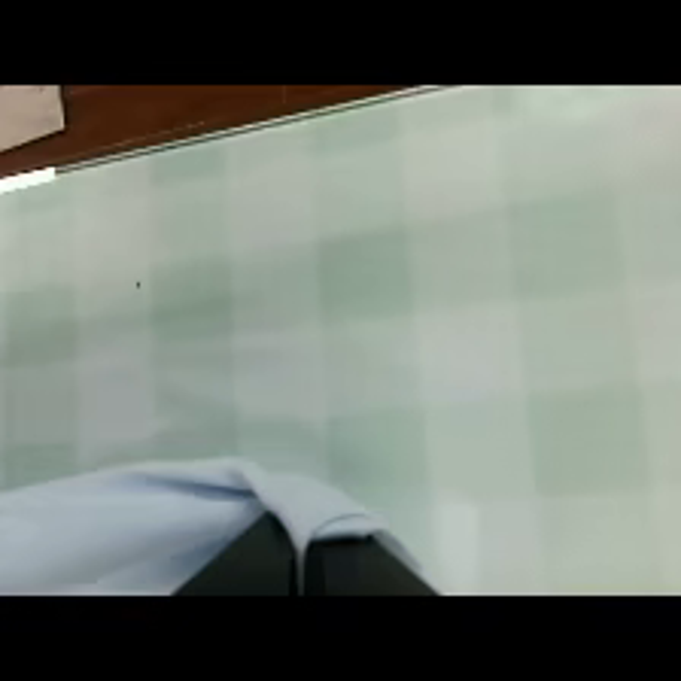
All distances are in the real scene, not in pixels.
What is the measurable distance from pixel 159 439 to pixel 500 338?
148 millimetres

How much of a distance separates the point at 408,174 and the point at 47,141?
0.181 m

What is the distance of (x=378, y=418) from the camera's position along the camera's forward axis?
10.95 inches

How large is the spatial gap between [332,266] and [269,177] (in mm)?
51

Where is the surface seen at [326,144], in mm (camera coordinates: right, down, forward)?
(13, -101, 298)

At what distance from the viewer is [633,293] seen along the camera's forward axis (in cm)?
25.7

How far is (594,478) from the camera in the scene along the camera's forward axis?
25.3 cm

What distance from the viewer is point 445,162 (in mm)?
282

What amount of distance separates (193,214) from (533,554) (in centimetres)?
20.0

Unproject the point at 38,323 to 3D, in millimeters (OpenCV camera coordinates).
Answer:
(-121, -26, 328)

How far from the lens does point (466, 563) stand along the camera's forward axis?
26.2 cm

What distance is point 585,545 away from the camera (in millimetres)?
251

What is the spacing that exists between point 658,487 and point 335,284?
0.467ft

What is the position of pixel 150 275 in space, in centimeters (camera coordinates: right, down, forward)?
(-6.5, -4.7, 31.5)

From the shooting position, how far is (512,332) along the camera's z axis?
26.7 cm

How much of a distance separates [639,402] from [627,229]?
65 millimetres

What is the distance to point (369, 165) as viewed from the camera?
0.955ft

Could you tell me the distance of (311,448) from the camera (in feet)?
0.933
